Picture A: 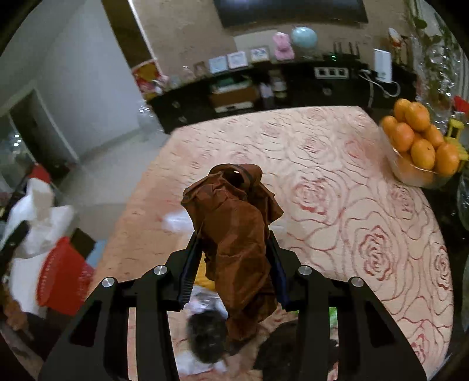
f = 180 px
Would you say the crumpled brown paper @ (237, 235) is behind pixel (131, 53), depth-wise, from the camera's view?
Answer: Nope.
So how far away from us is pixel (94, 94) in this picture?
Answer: 1.595 m.
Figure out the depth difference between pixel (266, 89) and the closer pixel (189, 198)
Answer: 1.153 m.
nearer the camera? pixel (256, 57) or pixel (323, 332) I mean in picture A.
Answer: Pixel (323, 332).
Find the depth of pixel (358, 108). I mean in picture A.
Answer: 0.413 m.
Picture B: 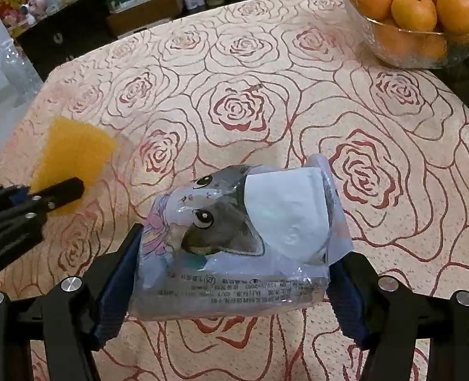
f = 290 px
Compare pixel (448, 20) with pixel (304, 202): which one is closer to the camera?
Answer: Pixel (304, 202).
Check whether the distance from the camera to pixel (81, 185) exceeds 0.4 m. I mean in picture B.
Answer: Nope.
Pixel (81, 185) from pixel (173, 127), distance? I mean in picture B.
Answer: 0.124 m.
